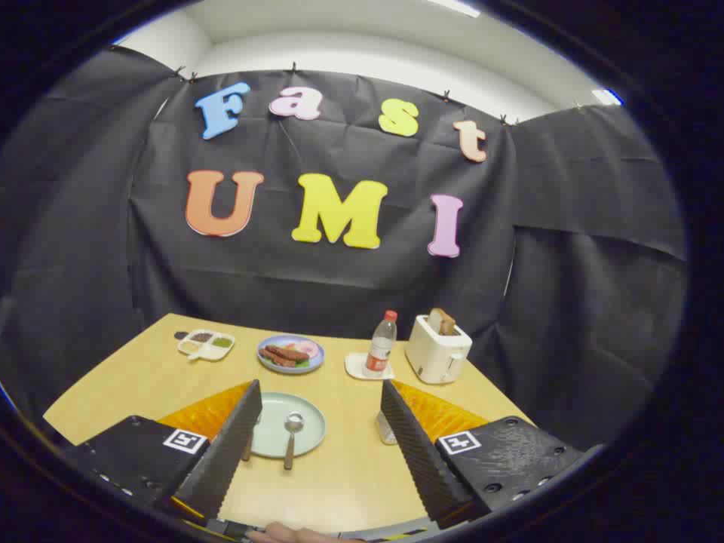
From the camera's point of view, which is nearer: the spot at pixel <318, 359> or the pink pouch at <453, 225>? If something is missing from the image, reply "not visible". not visible
